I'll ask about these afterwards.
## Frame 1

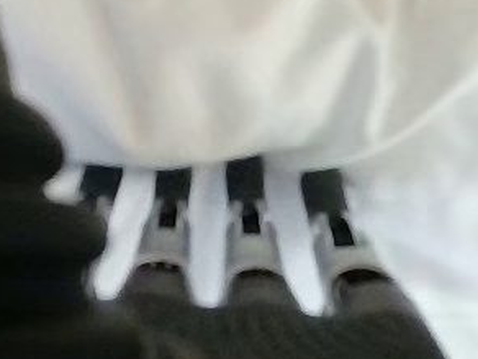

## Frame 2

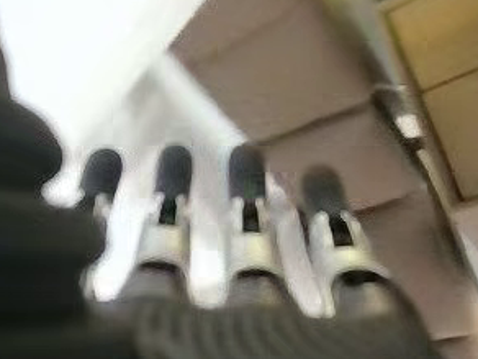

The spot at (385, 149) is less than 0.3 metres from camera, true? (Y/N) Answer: N
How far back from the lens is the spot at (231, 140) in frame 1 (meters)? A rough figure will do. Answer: Close to 0.13 metres.
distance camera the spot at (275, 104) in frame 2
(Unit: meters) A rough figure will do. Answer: It's 0.57 metres away.
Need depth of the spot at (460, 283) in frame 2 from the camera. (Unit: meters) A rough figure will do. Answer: Maybe 0.76 metres.
